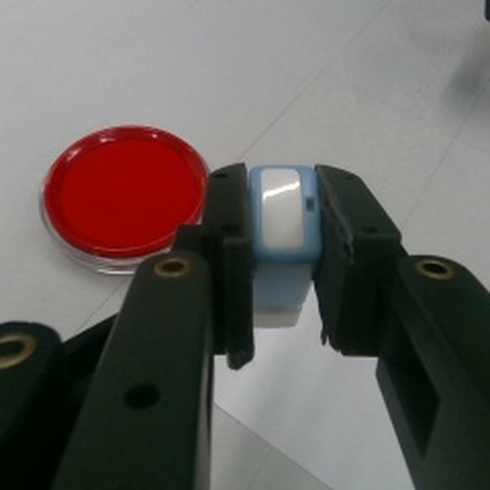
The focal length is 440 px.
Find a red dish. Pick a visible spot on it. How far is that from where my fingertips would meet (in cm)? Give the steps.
Where the fingertips would meet: pixel (268, 226), depth ≈ 10.8 cm
Red dish: pixel (123, 192), depth ≈ 20.7 cm
Ahead = object depth - fingertip depth = 20.7 - 10.8 = 9.9 cm
Right of the fingertips ≈ -6.3 cm
Down from the fingertips ≈ -2.0 cm
Straight-line distance = √(ahead² + right² + down²) = √(9.9² + (-6.3)² + (-2.0)²) = 11.9 cm
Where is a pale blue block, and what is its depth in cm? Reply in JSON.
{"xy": [282, 219], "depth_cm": 10.2}
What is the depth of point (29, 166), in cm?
22.6
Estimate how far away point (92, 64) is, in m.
0.268
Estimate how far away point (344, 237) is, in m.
0.087
